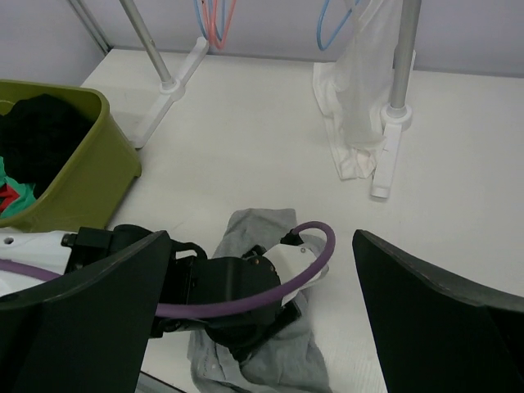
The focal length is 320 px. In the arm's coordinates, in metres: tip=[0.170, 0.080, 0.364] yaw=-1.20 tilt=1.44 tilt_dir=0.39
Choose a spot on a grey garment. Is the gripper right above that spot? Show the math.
Grey garment: at (288, 364)
Going straight down, the gripper lands at: (306, 340)
Gap right in the picture: about -0.025 m
Gap up in the picture: about -0.028 m
Picture right, in the arm's axes = (cos(yaw), sin(yaw)) = (cos(-1.20), sin(-1.20)) = (0.362, -0.932)
Picture up, in the arm's axes = (-sin(yaw), cos(yaw)) = (0.932, 0.362)
Move = gap right * picture right + gap up * picture up = -0.025 * (0.362, -0.932) + (-0.028) * (0.932, 0.362) = (-0.035, 0.013) m
Goal = tip + move = (0.170, 0.080) + (-0.035, 0.013) = (0.135, 0.093) m
Length of the move = sqrt((-0.035)^2 + 0.013^2) = 0.037 m
Lined up (within 0.02 m)? 0.037 >= 0.02, so no
